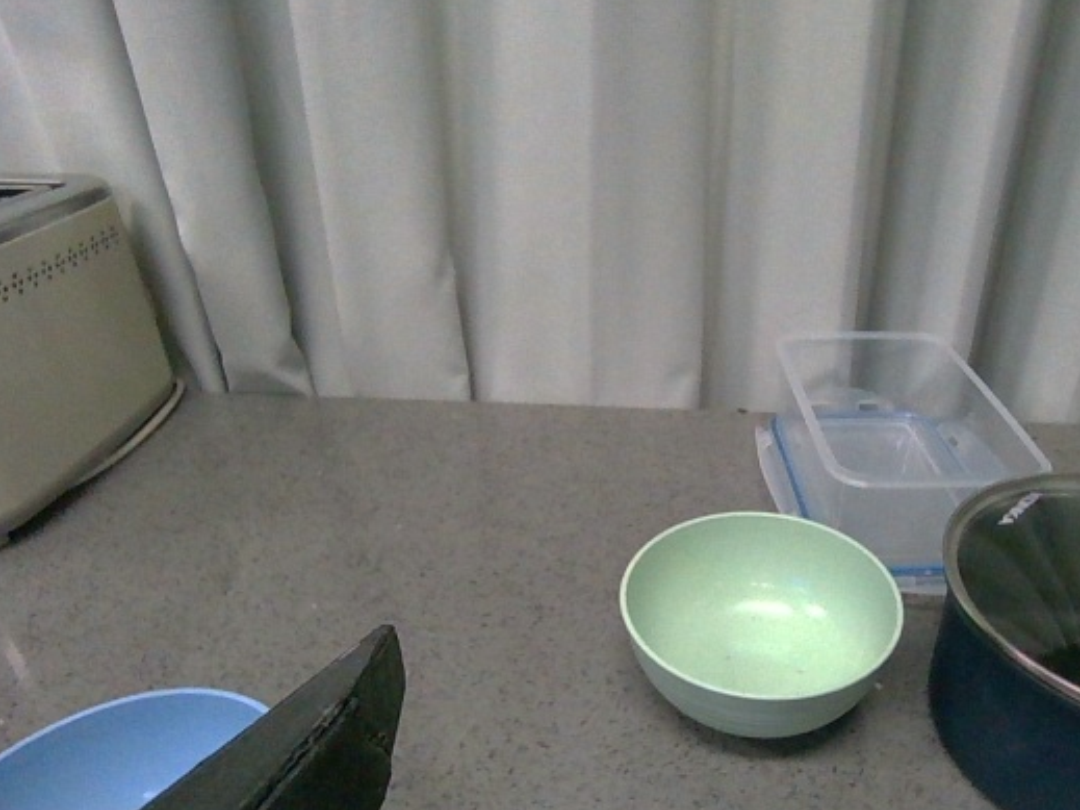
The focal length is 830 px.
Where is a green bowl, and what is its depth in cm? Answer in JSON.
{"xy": [764, 617], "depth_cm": 44.9}
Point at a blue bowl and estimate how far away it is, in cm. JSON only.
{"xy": [84, 773], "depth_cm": 33.7}
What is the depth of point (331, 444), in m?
0.64
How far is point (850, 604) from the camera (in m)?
0.43
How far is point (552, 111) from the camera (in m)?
0.56
